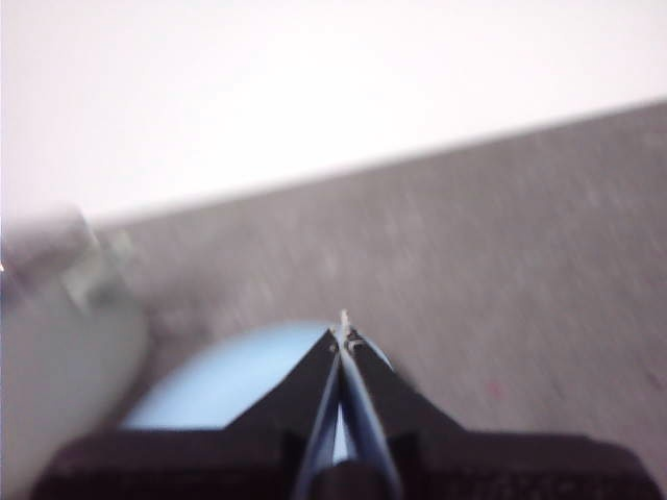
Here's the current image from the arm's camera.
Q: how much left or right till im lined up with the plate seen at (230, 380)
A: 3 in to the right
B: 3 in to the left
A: B
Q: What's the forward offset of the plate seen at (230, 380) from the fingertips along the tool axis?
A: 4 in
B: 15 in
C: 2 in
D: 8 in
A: D
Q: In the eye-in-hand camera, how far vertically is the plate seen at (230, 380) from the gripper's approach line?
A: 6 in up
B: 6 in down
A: B
